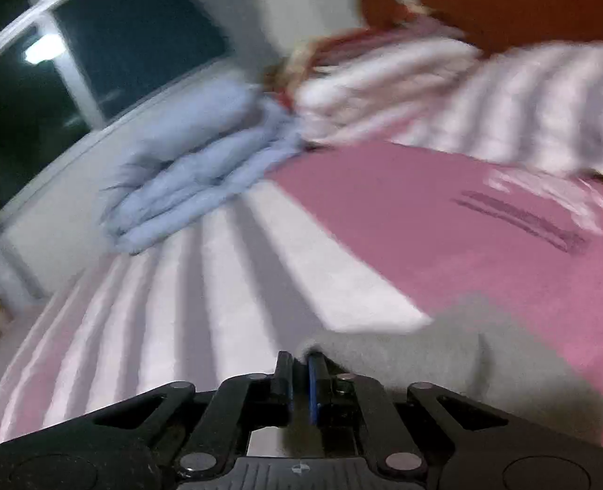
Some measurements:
Operator: Need depth of point (192, 12) from the camera.
Robot: 1530 mm
Operator: Distance from camera: which is greater, point (94, 173) or point (272, 224)?
Robot: point (94, 173)
Operator: Need depth of point (468, 105) from the camera.
Robot: 514 mm
Operator: Check whether the distance from the camera to point (413, 260) exceeds 200 mm.
Robot: yes
